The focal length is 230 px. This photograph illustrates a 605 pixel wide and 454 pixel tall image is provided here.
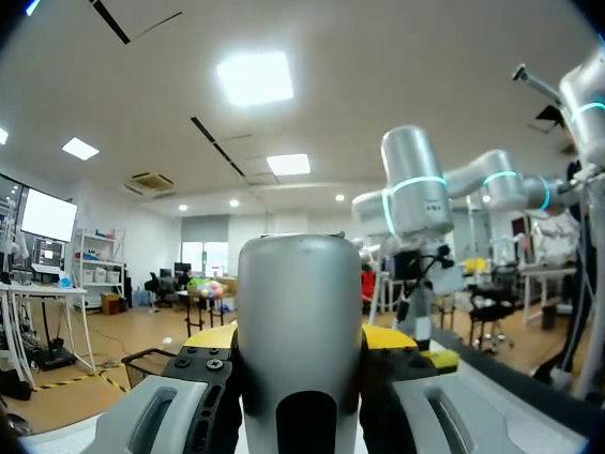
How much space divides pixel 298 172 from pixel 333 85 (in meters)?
2.00

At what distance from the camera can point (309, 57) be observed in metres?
1.53

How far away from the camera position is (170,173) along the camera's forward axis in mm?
3378

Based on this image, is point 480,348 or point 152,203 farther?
point 152,203

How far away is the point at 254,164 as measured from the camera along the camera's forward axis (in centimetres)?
342.5

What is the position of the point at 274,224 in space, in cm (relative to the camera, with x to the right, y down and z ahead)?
(-65.5, -6.3, 532.1)

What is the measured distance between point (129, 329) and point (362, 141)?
4306 millimetres

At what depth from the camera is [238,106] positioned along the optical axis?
2.09m

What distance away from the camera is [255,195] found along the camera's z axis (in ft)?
14.70

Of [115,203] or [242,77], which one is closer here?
[242,77]

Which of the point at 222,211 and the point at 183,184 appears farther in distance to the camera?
the point at 222,211

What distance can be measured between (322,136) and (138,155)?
107.08 inches

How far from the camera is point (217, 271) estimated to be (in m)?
5.07

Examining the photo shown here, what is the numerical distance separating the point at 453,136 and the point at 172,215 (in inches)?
245.51

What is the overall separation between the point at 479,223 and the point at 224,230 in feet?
19.50

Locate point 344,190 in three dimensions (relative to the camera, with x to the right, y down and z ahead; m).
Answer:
(0.824, -0.731, 4.400)

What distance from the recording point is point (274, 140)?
2822 millimetres

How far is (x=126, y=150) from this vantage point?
7.918 ft

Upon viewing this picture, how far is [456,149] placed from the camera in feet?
8.96

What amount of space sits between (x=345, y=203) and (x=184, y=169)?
350.0 cm

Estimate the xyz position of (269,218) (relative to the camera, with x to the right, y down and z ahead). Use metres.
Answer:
(-0.789, -0.191, 5.367)

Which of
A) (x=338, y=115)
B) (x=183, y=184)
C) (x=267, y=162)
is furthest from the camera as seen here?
(x=183, y=184)

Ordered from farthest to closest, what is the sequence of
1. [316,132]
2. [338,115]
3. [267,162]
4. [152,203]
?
[152,203], [267,162], [316,132], [338,115]
